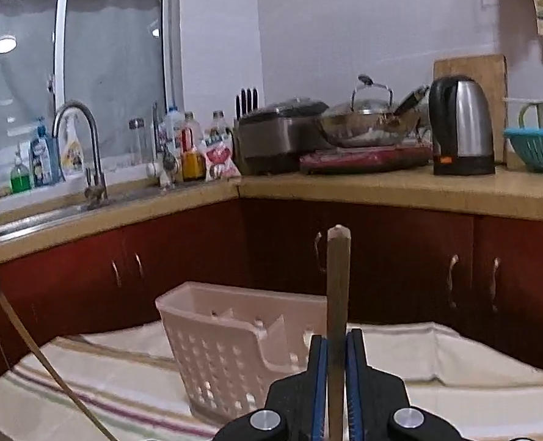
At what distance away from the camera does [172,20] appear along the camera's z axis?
5.233 ft

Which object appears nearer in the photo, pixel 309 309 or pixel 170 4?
pixel 309 309

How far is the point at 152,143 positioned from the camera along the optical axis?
5.034 feet

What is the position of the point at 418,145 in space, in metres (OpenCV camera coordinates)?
(0.410, -0.220, 0.999)

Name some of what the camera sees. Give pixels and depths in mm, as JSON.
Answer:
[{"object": "basket", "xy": [234, 354], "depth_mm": 323}]

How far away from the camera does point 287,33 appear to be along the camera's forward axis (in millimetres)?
1647

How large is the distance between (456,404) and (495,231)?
1.108 ft

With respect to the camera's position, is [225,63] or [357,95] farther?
[225,63]

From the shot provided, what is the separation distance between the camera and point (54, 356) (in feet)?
1.885

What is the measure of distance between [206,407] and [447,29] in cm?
127.0

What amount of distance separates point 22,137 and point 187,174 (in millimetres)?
727

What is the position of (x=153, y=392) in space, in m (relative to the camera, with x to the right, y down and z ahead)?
(-0.168, 0.225, 0.453)

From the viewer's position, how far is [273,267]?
3.582 feet

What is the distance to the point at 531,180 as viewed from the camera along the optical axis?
63.4 centimetres

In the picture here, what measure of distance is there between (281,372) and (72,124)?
1439 millimetres

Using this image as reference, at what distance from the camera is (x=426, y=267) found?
67.5cm

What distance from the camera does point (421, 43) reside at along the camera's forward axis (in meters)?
1.140

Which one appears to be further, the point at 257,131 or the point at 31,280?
the point at 257,131
